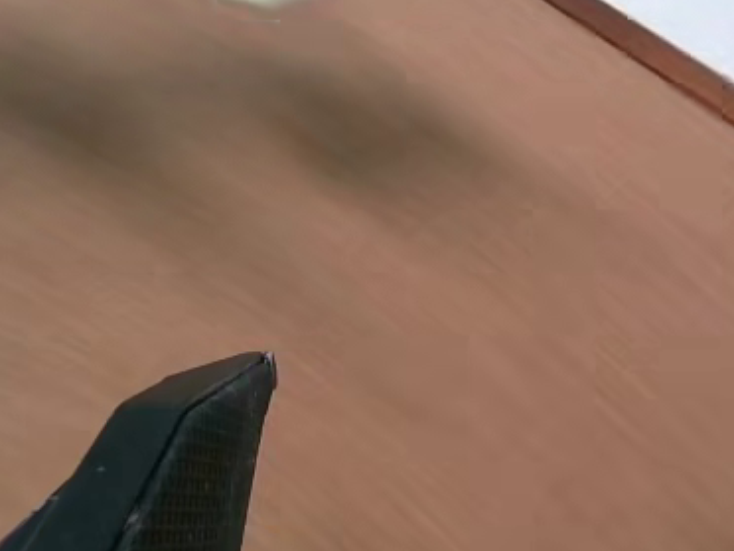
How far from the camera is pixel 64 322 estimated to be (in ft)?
0.703

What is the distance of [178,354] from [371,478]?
61 mm

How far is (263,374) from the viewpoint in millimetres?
104

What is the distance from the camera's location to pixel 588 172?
0.247 meters

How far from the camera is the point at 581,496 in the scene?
178 mm

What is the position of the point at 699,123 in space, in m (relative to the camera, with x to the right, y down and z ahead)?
(0.117, -0.054, 0.264)

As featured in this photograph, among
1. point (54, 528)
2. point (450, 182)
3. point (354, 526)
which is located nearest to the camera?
point (54, 528)

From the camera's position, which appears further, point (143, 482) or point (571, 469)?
point (571, 469)

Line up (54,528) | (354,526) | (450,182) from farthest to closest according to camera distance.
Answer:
(450,182) > (354,526) > (54,528)

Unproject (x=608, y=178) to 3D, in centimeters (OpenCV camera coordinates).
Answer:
(7.8, -3.1, 24.6)

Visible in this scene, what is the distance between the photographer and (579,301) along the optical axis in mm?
215

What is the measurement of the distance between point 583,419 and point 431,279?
2.30 inches

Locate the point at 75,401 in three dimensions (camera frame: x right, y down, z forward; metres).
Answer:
(-0.071, 0.031, 0.198)

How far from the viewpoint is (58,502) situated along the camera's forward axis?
0.069 meters

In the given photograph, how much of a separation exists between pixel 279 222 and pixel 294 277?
0.022 meters

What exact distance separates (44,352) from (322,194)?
3.49 inches

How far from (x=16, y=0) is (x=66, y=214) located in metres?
0.119

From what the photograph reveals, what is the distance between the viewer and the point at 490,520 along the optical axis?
0.176m

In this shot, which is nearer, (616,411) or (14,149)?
(616,411)

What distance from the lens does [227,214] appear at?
9.39 inches

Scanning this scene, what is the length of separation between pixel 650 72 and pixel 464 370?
152 millimetres

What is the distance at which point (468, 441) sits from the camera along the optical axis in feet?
0.619

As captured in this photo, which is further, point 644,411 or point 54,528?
point 644,411
